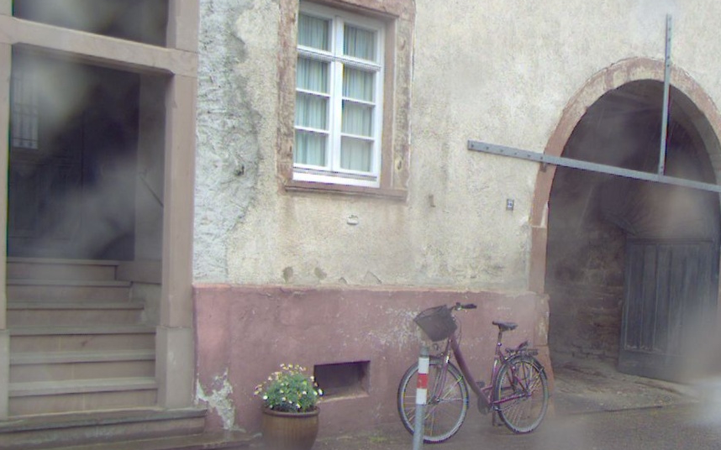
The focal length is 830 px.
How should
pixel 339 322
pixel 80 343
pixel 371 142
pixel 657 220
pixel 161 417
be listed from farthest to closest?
pixel 657 220, pixel 371 142, pixel 339 322, pixel 80 343, pixel 161 417

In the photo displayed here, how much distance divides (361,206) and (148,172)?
6.54ft

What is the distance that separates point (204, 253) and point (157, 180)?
0.63 m

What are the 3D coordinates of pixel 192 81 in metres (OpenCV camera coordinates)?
(-1.25, -1.02, 6.33)

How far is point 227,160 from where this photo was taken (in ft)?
21.1

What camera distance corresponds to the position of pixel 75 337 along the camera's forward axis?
647cm

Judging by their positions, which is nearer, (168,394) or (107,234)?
(168,394)

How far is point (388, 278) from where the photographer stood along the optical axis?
7.33 meters

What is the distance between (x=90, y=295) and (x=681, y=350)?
794 centimetres

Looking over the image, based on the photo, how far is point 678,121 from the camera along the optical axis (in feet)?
36.7

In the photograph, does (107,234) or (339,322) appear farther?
(107,234)

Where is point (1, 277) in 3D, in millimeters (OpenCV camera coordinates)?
(-2886, 415, 6702)

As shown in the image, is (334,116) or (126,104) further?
(126,104)

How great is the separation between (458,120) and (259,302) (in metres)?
2.67

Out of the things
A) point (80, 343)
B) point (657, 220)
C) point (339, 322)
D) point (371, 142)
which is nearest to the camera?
point (80, 343)

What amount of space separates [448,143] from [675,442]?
3.34 meters

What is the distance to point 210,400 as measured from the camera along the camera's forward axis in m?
6.26

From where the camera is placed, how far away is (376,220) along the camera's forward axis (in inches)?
287

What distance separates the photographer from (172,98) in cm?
616

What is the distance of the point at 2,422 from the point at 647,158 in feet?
30.8

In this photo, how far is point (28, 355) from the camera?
597 centimetres

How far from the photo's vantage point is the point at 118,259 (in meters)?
7.43

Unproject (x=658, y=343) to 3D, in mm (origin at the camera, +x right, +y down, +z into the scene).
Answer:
(4202, 1612, 11498)
